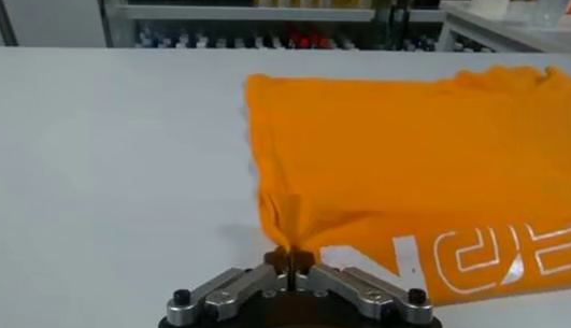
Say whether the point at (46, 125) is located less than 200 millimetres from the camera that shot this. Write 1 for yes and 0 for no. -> 0
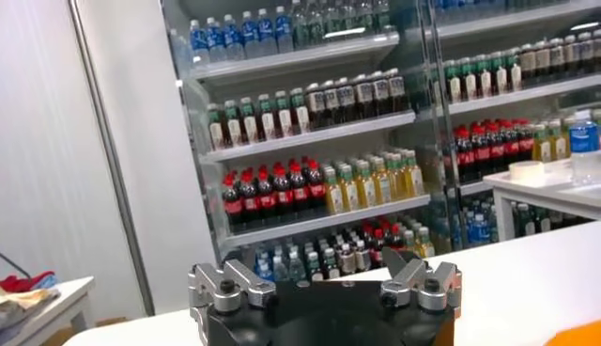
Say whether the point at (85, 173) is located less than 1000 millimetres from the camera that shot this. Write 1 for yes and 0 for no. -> 0
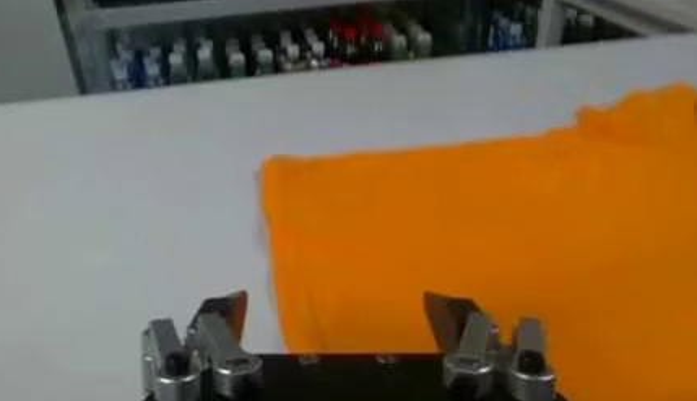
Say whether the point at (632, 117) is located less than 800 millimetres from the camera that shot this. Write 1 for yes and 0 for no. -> 1
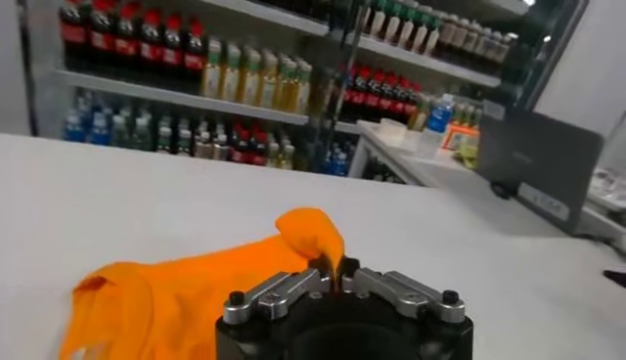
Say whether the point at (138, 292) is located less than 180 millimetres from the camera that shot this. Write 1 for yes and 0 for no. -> 0
